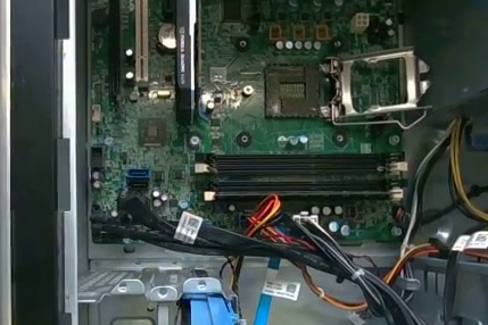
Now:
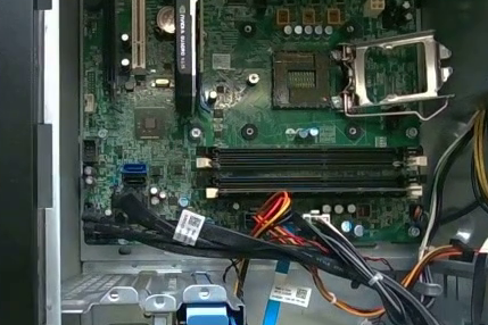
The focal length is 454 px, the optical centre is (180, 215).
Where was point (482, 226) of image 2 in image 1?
[459, 226]
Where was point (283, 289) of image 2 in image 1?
[275, 284]
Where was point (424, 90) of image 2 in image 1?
[405, 101]
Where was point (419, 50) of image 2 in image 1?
[401, 64]
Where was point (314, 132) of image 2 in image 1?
[304, 139]
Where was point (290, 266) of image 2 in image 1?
[281, 263]
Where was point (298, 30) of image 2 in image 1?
[289, 45]
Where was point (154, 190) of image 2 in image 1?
[156, 193]
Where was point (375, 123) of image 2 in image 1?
[361, 131]
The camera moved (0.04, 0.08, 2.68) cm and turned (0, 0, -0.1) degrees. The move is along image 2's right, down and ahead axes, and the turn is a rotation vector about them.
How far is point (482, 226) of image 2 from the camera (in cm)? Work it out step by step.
In image 1: (459, 226)
Lens distortion: too large to triangulate
Depth ≈ 32.8 cm
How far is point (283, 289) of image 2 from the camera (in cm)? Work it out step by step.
In image 1: (275, 284)
Lens distortion: small
Without the rotation = (275, 284) rotated by (0, 0, 0.1) degrees = (275, 284)
Parallax in x = 275 - 283 = -8 px, too small to triangulate
Depth ≈ 28.1 cm
